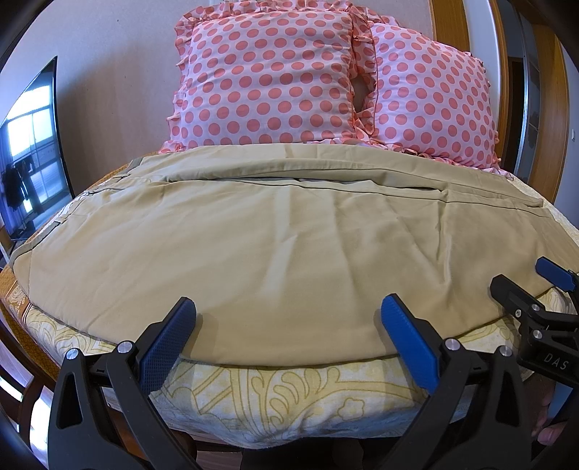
Point to the yellow patterned sheet, then give the depth in inches.
Answer: (274, 390), 3.0 inches
